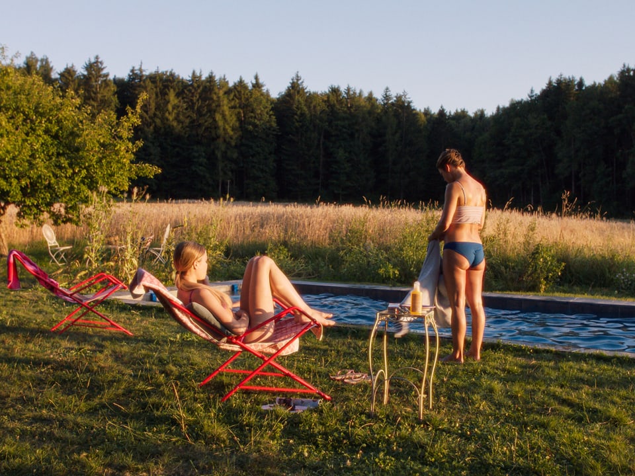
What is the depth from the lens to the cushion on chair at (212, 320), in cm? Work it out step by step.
Edge pixels: (188, 303), (232, 335)
Physical size across the line of sight ≈ 34.8 cm
Size in pixels = √((232 - 188)² + (335 - 303)²) = 54 px
Focal length ≈ 590 px
Distance = focal length · physical size / size in pixels = 590 · 34.8 / 54 = 380.2 cm
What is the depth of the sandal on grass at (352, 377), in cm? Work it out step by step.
Edge pixels: (330, 375), (370, 380)
Physical size across the line of sight ≈ 27.6 cm
Size in pixels = √((370 - 330)² + (380 - 375)²) = 40 px
Distance = focal length · physical size / size in pixels = 590 · 27.6 / 40 = 407.1 cm
